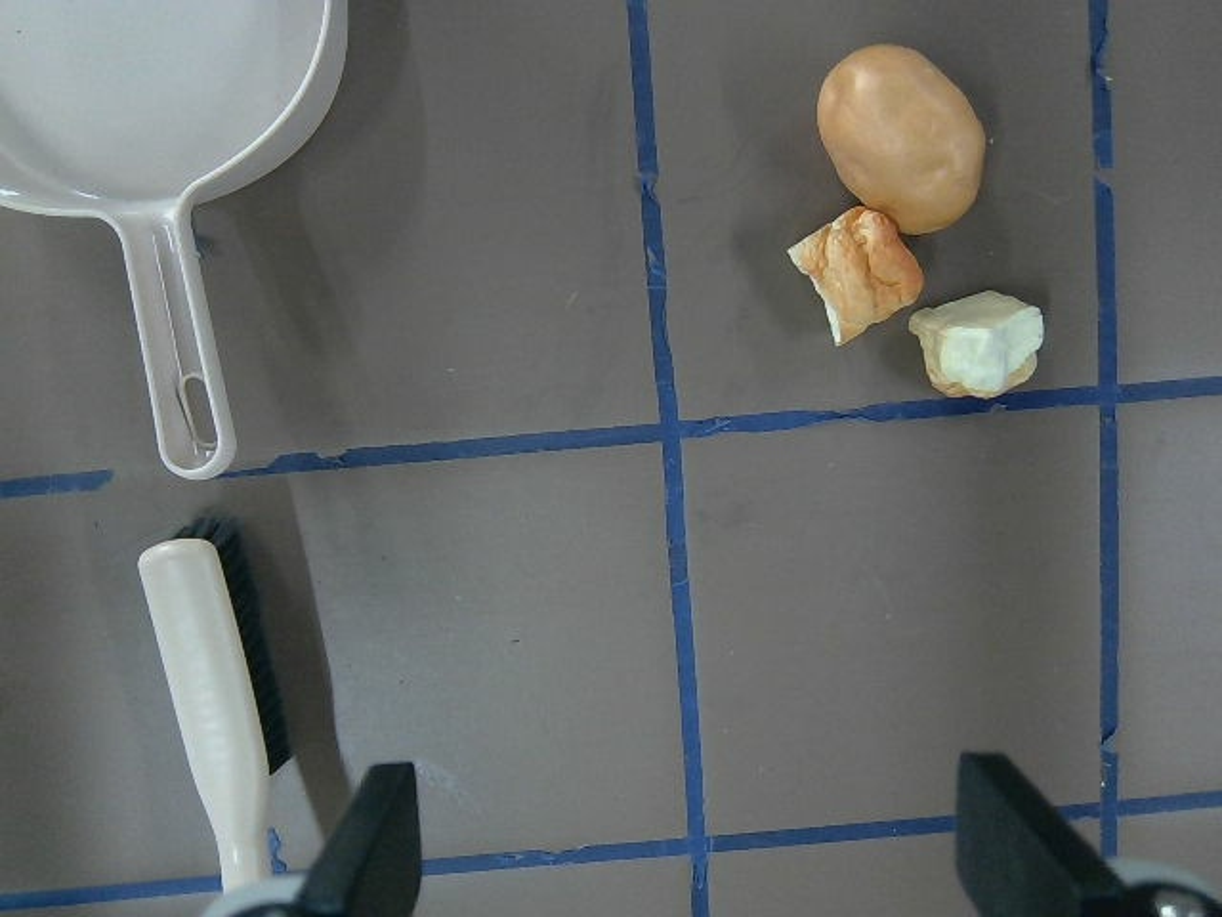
The camera's distance to the dustpan handle at <193, 421> comes out to 41.7 centimetres.
For the brush handle at <180, 572>, the width is 3.9 centimetres.
The overall length of the brush handle at <180, 572> works out to 17.9 centimetres.
The camera sees the brush handle at <180, 572> at a depth of 43.6 centimetres.
